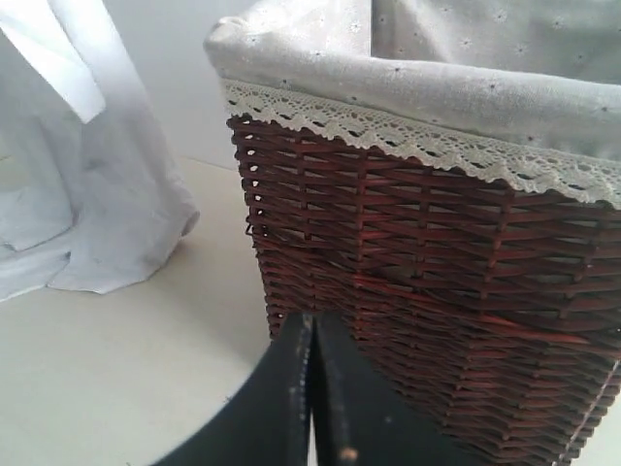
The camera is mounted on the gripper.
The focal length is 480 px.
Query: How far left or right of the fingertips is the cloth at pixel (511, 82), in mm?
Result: right 94 mm
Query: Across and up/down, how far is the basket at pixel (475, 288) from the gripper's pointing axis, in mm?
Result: right 102 mm, down 71 mm
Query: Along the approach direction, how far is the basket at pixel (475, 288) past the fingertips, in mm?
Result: 156 mm
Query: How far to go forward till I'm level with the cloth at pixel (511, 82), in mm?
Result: 127 mm
